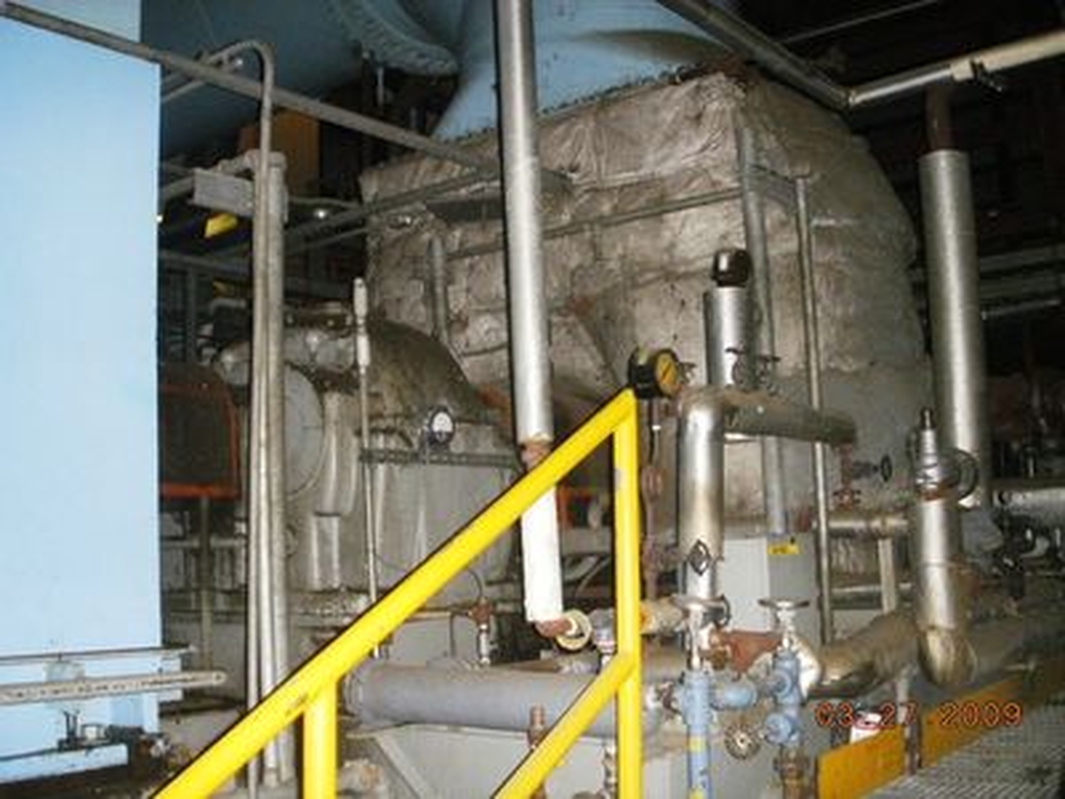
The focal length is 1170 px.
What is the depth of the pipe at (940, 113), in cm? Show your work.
Opposite edges: (938, 85), (941, 149)
Physical span ≈ 23.9 cm
Span in pixels = √((941 − 938)² + (149 − 85)²) = 64 px
Depth = focal length × physical span ÷ span in pixels = 1170 × 23.9 ÷ 64 = 436.9 cm
